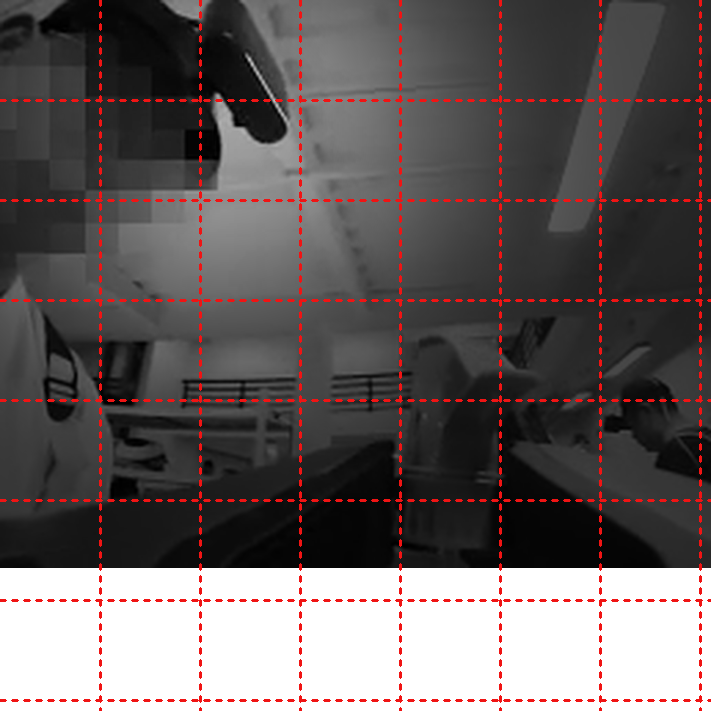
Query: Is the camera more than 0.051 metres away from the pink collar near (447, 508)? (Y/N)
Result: Y.
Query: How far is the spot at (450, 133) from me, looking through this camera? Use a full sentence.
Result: The spot at (450, 133) has a depth from the camera of 1.98 metres.
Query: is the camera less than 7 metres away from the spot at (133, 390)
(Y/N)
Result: Y.
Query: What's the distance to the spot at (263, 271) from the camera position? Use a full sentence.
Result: The picture puts the spot at (263, 271) at a depth of 3.33 metres.
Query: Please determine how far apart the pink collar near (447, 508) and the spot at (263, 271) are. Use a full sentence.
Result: Going straight from the pink collar near (447, 508) to the spot at (263, 271) covers 3.33 metres.
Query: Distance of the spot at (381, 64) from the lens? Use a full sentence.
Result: The spot at (381, 64) lies at roughly 1.67 metres from the camera.
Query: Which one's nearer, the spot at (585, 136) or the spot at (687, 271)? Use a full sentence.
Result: When the spot at (585, 136) and the spot at (687, 271) are compared by distance to the camera, the closer is the spot at (585, 136).
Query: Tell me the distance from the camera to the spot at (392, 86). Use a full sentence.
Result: From where the picture was taken, the spot at (392, 86) is about 1.77 metres away.
